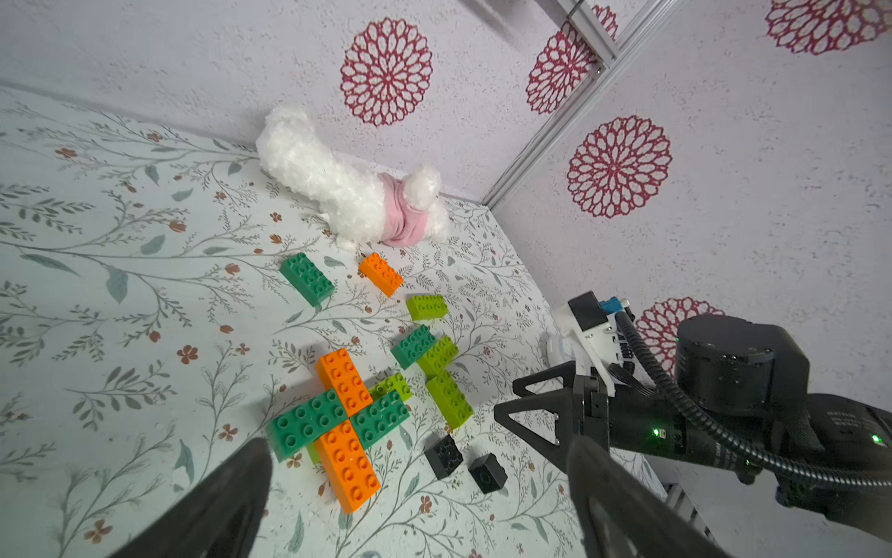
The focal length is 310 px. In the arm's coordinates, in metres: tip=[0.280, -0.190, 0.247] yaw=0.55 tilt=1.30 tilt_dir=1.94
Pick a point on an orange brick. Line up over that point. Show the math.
Orange brick: pixel (339, 448)
Going straight down, the gripper lands at: (256, 547)
Offset right in the image ≈ 0.044 m
Offset up in the image ≈ 0.067 m
Image right, in the arm's axes = (cos(yaw), sin(yaw)) = (cos(0.55), sin(0.55)) = (0.853, 0.523)
Image up, in the arm's axes = (-sin(yaw), cos(yaw)) = (-0.523, 0.853)
Move = offset right × image right + offset up × image up = 0.044 × (0.853, 0.523) + 0.067 × (-0.523, 0.853) = (0.002, 0.080) m
Target = tip + move = (0.280, -0.190) + (0.002, 0.080) = (0.282, -0.110) m
Distance to move = √(0.002² + 0.080²) = 0.080 m
Already lined up (within 0.02 m)? 0.080 ≥ 0.02, so no
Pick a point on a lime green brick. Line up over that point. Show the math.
Lime green brick: pixel (444, 390)
Going straight down, the gripper lands at: (256, 547)
Offset right in the image ≈ 0.175 m
Offset up in the image ≈ 0.158 m
Image right, in the arm's axes = (cos(yaw), sin(yaw)) = (cos(0.55), sin(0.55)) = (0.853, 0.523)
Image up, in the arm's axes = (-sin(yaw), cos(yaw)) = (-0.523, 0.853)
Move = offset right × image right + offset up × image up = 0.175 × (0.853, 0.523) + 0.158 × (-0.523, 0.853) = (0.067, 0.226) m
Target = tip + move = (0.280, -0.190) + (0.067, 0.226) = (0.347, 0.036) m
Distance to move = √(0.067² + 0.226²) = 0.236 m
Already lined up (within 0.02 m)? 0.236 ≥ 0.02, so no
